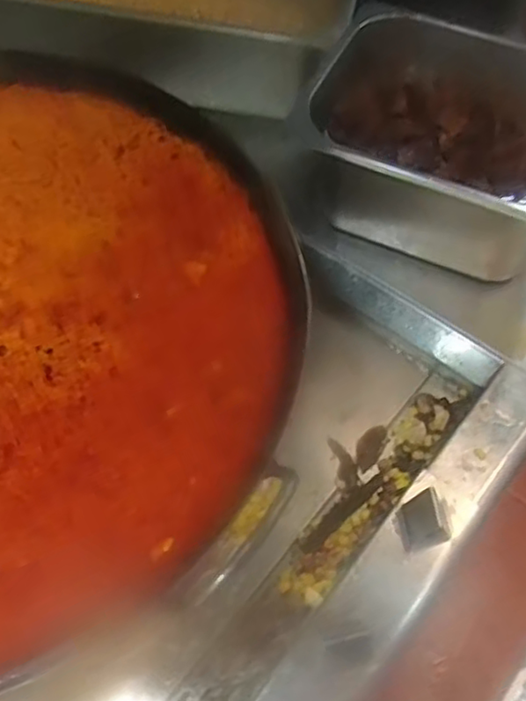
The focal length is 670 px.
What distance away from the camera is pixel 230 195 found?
601mm

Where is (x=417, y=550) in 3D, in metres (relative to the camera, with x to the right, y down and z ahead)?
(0.146, 0.189, 0.615)

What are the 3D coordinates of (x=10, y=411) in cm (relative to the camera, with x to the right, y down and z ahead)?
(-18.4, 4.5, 49.0)

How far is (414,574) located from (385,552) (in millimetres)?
33

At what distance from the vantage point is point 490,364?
72.5 cm

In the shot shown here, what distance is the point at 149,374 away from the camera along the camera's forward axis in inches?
19.83

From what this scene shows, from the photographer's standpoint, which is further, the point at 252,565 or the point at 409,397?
the point at 409,397

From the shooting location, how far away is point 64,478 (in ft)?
1.512

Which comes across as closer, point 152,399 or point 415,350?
point 152,399

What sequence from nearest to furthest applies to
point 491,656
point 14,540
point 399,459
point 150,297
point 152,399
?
point 14,540, point 152,399, point 150,297, point 399,459, point 491,656

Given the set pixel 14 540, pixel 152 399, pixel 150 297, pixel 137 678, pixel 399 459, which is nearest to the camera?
pixel 14 540

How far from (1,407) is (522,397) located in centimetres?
51.7

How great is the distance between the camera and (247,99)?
0.882m

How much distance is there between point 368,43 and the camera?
774 millimetres

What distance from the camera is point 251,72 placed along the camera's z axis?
2.819 ft

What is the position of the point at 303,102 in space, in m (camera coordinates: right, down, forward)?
(0.042, -0.254, 0.714)

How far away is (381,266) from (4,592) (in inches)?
21.36

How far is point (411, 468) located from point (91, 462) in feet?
1.186

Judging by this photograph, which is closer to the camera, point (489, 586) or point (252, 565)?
point (252, 565)

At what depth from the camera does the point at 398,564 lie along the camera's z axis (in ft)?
1.987

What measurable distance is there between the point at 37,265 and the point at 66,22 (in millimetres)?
464

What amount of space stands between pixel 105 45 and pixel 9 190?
1.225 feet

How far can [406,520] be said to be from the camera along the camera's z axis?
626mm
